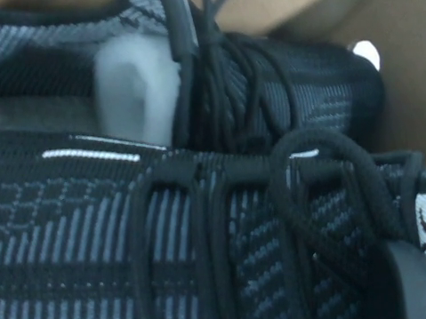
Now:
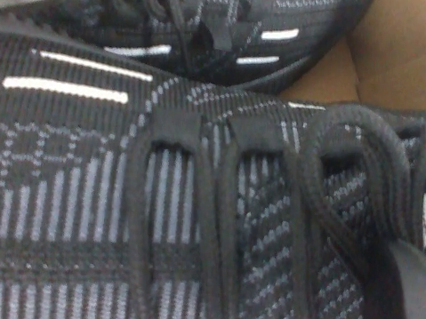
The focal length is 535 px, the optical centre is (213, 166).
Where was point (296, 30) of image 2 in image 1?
[317, 150]
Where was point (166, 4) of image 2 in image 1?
[224, 143]
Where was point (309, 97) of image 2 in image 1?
hidden
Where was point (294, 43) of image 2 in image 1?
[316, 160]
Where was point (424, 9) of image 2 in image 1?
[419, 128]
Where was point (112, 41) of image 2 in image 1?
hidden
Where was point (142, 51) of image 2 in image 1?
hidden
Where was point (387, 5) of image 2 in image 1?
[388, 125]
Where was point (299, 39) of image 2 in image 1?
[319, 157]
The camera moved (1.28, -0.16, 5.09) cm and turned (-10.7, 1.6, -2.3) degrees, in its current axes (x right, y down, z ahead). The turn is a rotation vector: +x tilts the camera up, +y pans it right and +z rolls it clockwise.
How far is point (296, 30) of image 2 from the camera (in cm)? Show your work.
Same point in image 1: (317, 150)
Lens distortion: small
With the camera's turn undone = (317, 150) rotated by (10.7, -1.6, 2.3) degrees = (306, 53)
Shift in y = 53 - 30 = 23 px
Pixels from centre = 53 - 166 = -113 px
Depth = (focal length * move down - pixels from centre * move ahead) / shift = (535 * (-0.16) - (-113) * 5.09) / 23 = (-85.6 - (-575.17)) / 23 = 489.57 / 23 = 21.3 cm
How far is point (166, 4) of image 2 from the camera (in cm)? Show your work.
Same point in image 1: (224, 143)
Lens distortion: small
With the camera's turn undone = (224, 143) rotated by (10.7, -1.6, 2.3) degrees = (212, 41)
Shift in x = 212 - 166 = 46 px
Pixels from centre = 212 - 213 = -1 px
Depth = (focal length * move right - pixels from centre * move ahead) / shift = (535 * 1.28 - (-1) * 5.09) / 46 = (684.8 - (-5.09)) / 46 = 689.89 / 46 = 15.0 cm
